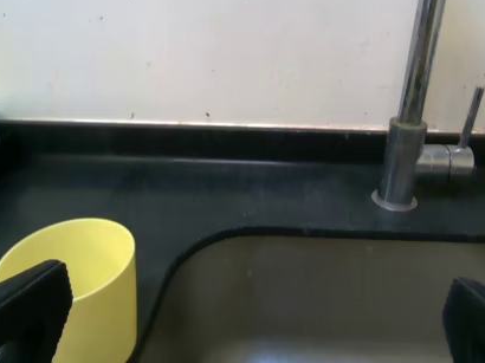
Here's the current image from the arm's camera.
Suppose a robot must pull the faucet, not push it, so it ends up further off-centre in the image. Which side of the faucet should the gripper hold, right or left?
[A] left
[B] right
B
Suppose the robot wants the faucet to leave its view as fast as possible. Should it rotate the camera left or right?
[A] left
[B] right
A
